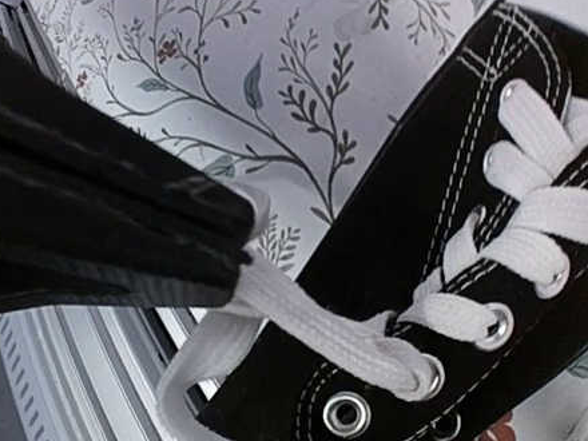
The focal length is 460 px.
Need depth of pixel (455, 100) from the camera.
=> Its depth is about 116 mm.
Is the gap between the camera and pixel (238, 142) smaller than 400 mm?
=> Yes
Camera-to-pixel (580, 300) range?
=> Pixel (580, 300) sits about 87 mm away.
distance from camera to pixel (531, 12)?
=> 101 mm.
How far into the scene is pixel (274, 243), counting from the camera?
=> About 173 mm.
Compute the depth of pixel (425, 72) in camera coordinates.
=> 155 mm, roughly.
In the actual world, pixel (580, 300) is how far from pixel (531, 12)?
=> Approximately 72 mm.
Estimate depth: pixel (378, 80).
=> It's roughly 164 mm from the lens.
